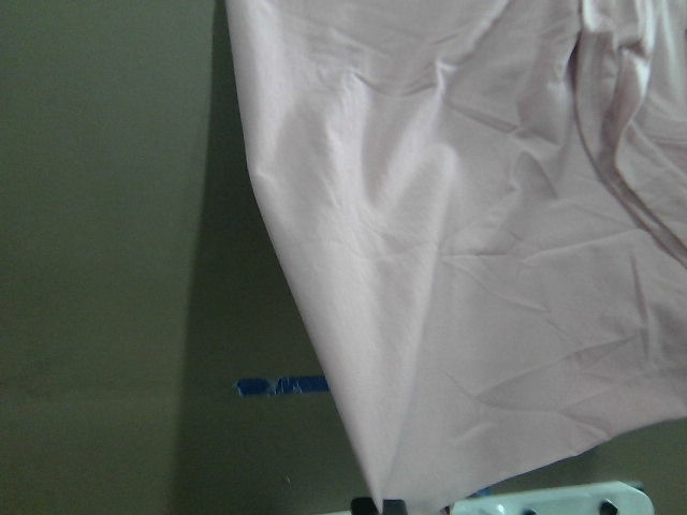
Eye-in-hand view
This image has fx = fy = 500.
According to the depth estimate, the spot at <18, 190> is 259 millimetres from the camera.
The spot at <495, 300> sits 320 millimetres from the camera.
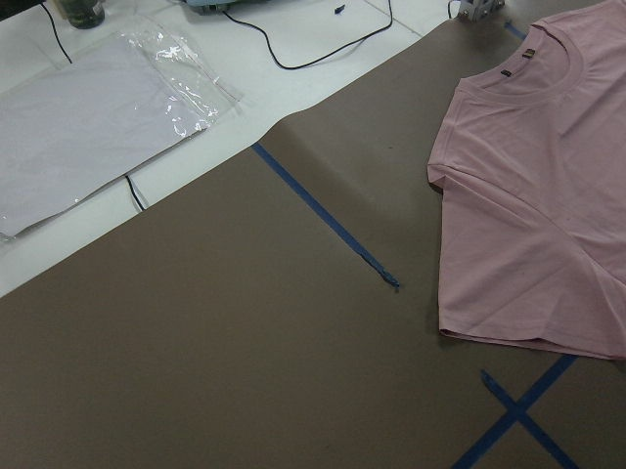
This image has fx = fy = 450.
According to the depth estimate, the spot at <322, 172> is 529 millimetres from the camera.
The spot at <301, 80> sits 763 millimetres from the camera.
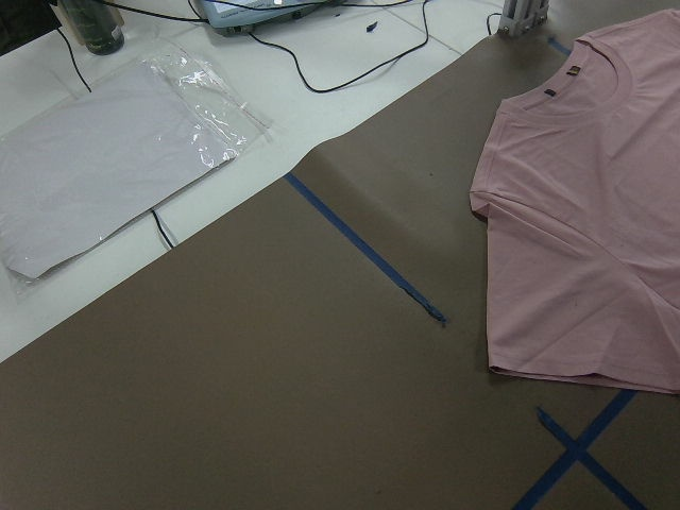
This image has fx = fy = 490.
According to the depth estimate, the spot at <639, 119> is 577 millimetres from the camera.
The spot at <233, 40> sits 890 millimetres from the camera.
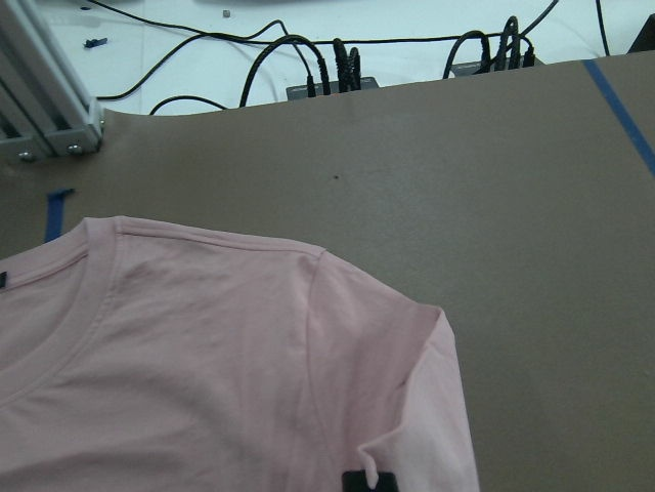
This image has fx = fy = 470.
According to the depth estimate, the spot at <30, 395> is 250 millimetres from the camera.
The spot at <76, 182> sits 320 millimetres from the camera.
